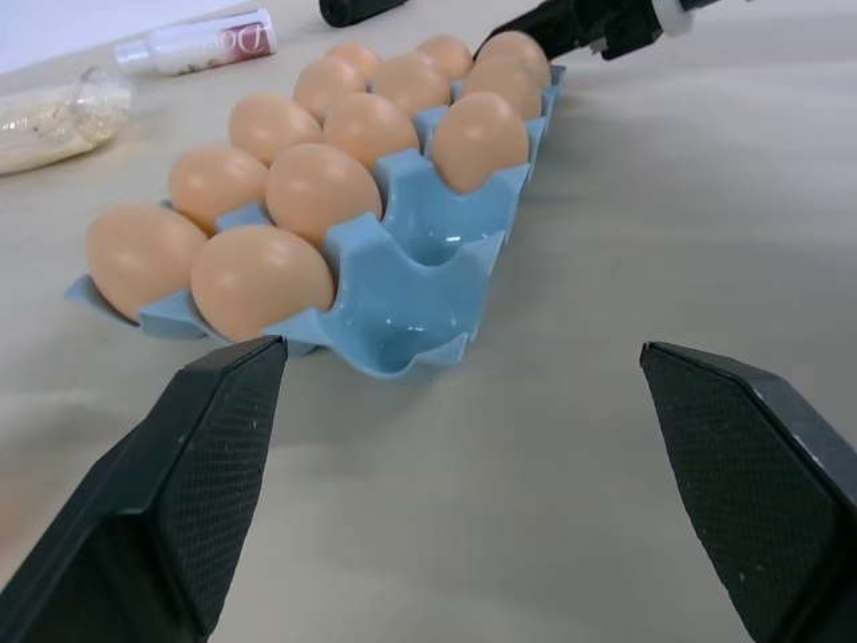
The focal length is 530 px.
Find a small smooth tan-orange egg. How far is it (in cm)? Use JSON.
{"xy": [143, 247], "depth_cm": 17.8}
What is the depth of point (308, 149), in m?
0.192
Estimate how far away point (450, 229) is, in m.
0.211
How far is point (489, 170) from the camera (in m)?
0.216
